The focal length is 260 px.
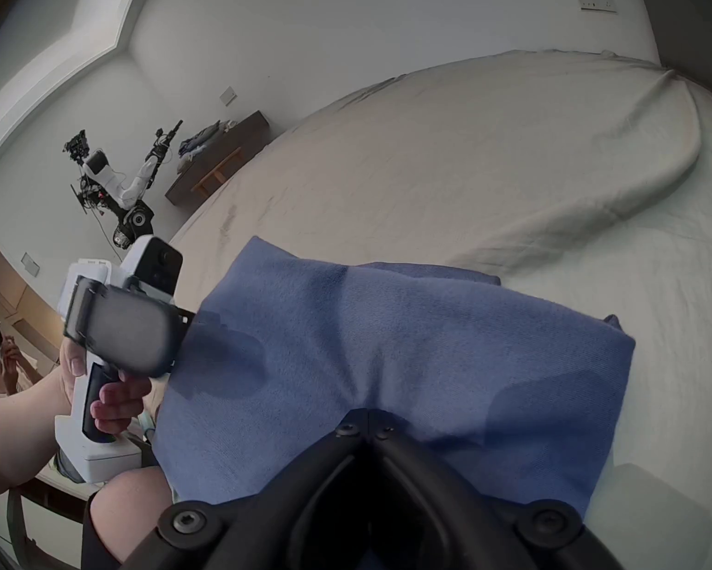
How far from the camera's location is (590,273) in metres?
0.099

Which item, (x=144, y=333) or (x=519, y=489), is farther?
(x=144, y=333)

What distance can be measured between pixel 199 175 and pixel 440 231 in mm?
1740

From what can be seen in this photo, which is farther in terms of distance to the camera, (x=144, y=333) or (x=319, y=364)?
(x=319, y=364)

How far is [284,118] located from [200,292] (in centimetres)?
163.7

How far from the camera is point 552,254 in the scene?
0.385ft

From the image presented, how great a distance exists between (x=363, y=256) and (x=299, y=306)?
2.78 inches

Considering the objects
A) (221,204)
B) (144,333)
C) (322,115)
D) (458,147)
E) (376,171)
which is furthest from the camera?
(322,115)

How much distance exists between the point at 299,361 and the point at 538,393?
4.64 inches

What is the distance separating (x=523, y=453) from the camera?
0.247 feet

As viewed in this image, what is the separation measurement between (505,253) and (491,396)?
0.083 metres

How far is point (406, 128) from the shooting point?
14.38 inches

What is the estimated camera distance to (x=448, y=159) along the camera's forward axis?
0.781ft

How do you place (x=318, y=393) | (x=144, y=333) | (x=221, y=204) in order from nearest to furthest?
(x=144, y=333) < (x=318, y=393) < (x=221, y=204)

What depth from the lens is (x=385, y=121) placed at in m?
0.452

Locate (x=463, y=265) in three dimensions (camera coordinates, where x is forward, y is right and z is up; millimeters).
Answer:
(145, 63, 12)

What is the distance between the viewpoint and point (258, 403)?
0.437ft

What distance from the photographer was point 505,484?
0.071 m

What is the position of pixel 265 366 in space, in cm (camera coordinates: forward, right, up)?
(14.3, -5.4, -4.7)

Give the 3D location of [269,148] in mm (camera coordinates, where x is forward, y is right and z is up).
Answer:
(1149, -430, 677)

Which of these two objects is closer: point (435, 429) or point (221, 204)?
point (435, 429)

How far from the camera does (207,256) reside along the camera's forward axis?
17.23 inches

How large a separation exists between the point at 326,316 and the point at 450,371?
0.072 meters
